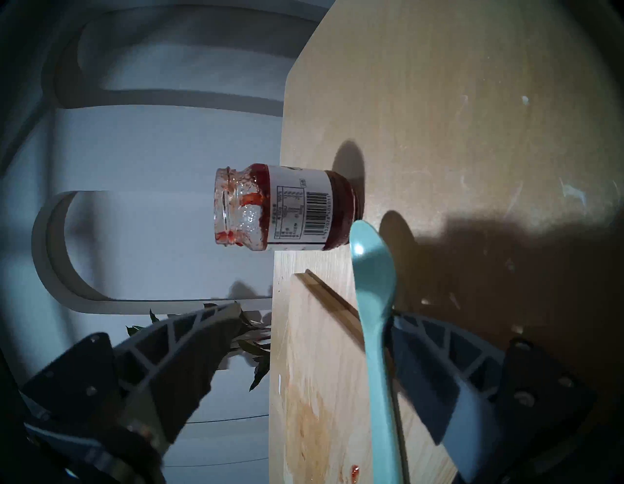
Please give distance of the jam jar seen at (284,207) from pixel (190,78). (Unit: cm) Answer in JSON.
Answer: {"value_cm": 177.3}
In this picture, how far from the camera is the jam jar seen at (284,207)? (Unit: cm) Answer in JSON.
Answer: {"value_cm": 13.6}
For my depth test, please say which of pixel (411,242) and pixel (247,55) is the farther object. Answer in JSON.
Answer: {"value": "pixel (247,55)"}
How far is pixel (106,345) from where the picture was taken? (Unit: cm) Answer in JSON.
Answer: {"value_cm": 6.0}
